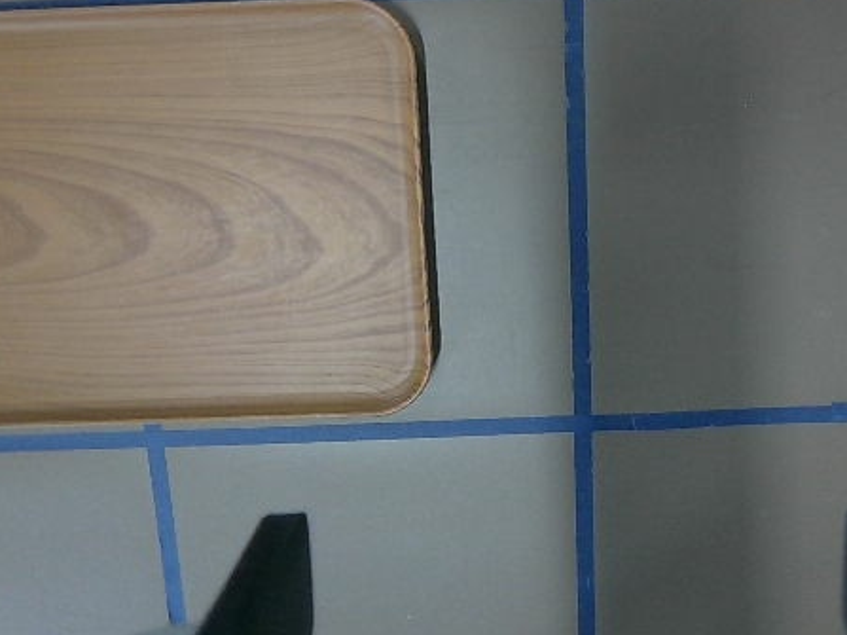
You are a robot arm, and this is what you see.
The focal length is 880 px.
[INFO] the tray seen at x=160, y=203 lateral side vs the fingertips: left
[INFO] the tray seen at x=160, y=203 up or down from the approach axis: up
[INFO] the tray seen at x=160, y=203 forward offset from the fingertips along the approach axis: 0.313 m
